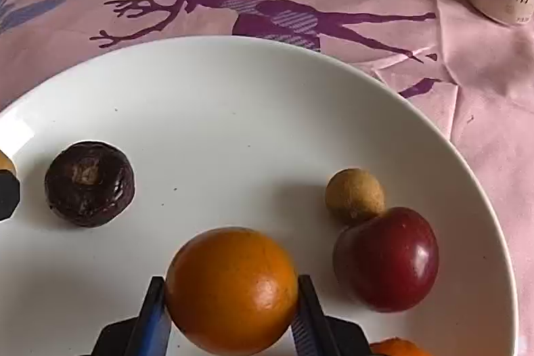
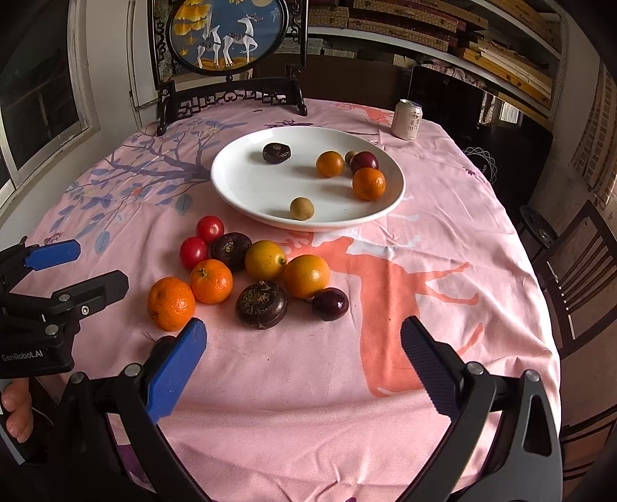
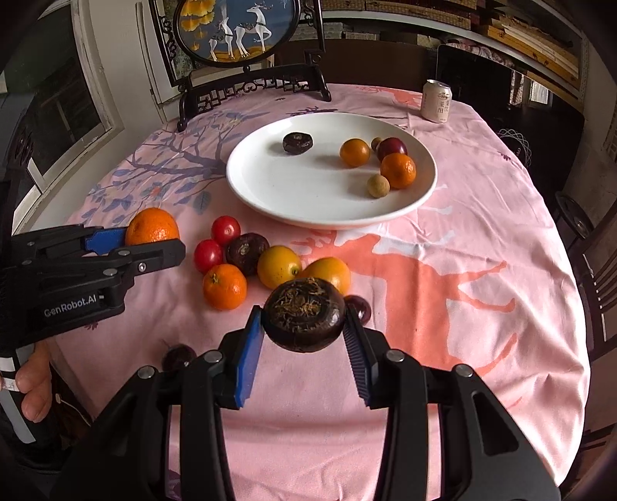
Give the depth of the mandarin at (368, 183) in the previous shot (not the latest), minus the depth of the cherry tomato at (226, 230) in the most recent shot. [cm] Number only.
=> 5.5
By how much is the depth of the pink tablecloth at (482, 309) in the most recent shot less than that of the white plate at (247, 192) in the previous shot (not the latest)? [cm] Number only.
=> 12.3
